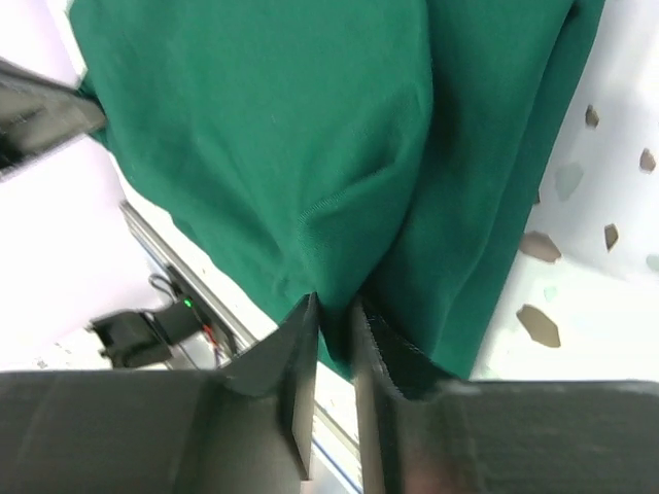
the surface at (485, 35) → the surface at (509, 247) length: 7.3 centimetres
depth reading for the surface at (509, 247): 14.9 centimetres
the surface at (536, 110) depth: 12.0 centimetres
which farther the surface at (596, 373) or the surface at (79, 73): The surface at (79, 73)
